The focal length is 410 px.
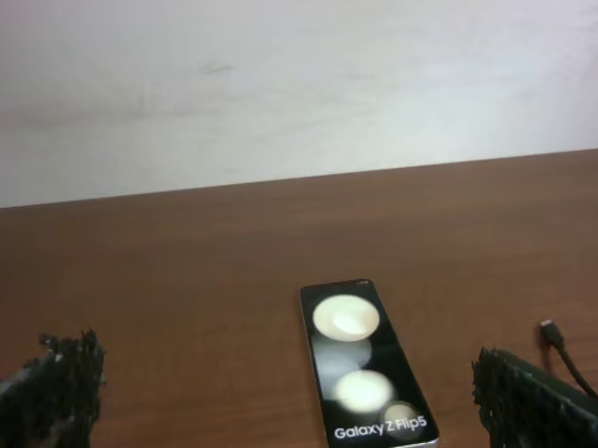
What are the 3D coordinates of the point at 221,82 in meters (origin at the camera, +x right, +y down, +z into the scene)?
(-0.109, -0.197, 0.563)

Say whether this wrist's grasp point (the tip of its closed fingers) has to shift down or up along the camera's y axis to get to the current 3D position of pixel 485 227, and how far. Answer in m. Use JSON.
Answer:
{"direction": "up", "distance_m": 0.030}

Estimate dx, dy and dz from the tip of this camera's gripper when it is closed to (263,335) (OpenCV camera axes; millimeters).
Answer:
(-29, 62, 252)

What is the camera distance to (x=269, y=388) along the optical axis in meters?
0.30

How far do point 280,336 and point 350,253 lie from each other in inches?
5.56

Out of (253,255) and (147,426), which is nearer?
(147,426)

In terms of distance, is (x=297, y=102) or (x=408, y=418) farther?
(x=297, y=102)

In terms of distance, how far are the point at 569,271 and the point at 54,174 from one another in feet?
2.23

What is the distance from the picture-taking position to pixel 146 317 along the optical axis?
37.7 centimetres

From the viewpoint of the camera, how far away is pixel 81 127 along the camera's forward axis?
57.5 cm

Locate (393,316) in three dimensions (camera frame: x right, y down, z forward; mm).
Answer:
(83, 82, 357)

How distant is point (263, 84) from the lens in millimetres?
569

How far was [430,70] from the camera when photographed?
0.58 meters

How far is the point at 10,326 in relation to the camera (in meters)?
0.38

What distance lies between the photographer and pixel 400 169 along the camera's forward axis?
25.16 inches

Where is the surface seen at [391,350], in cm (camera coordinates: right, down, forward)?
(7.3, 9.9, 31.8)

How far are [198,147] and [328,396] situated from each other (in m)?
0.43

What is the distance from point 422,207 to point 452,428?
0.32 meters

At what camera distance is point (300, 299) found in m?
0.38

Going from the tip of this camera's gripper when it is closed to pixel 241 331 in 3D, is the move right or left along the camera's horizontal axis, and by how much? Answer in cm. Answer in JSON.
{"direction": "left", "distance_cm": 4.9}

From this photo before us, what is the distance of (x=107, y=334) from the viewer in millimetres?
360

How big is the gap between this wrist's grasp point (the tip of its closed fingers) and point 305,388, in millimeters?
220

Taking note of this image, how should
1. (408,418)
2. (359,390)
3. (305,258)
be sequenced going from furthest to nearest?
(305,258) → (359,390) → (408,418)

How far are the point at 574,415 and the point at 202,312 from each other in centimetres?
34.2

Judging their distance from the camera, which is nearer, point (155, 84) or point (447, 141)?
point (155, 84)

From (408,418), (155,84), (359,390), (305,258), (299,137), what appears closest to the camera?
(408,418)

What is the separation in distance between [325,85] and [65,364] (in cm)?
55.3
